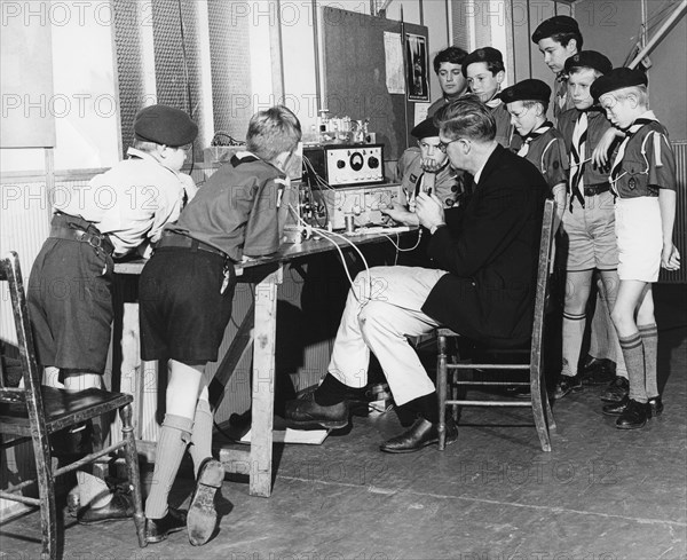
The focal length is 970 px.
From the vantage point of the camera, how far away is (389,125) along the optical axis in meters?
5.87

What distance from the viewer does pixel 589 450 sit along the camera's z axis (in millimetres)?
4168

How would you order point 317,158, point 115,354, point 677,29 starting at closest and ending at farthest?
point 115,354, point 317,158, point 677,29

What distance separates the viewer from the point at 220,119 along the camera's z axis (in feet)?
15.0

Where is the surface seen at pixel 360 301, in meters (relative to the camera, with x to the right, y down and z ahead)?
(0.07, 0.09, 4.10)

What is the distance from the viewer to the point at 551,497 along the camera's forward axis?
360cm

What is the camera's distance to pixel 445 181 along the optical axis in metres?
5.06

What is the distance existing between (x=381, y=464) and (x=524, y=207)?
123 cm

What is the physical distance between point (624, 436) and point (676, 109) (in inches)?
194

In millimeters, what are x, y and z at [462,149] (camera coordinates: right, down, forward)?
(502, -553, 4102)

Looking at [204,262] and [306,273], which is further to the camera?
[306,273]

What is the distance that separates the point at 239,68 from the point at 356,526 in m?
2.39

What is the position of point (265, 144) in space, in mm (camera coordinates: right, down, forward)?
(-286, -492, 3527)

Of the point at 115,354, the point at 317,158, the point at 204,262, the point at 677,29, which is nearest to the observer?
the point at 204,262

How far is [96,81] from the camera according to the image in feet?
12.5

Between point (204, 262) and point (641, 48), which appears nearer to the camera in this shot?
point (204, 262)

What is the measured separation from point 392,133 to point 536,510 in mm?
3010

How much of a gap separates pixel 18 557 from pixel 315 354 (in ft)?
7.67

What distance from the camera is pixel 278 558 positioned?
312 centimetres

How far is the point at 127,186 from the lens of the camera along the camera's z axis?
3301mm

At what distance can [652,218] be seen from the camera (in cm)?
442

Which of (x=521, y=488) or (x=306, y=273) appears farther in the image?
(x=306, y=273)

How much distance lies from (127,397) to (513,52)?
17.4 feet
